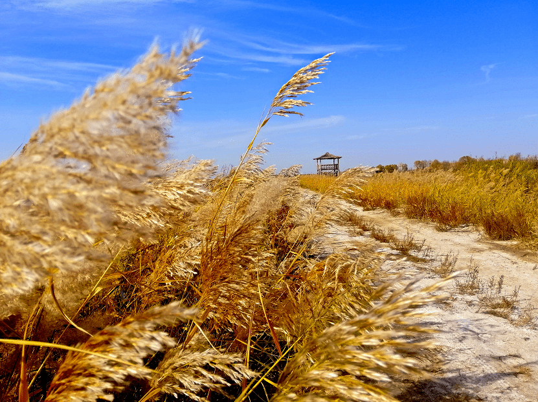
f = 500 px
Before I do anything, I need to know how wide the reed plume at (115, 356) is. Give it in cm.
Approx. 8.5cm
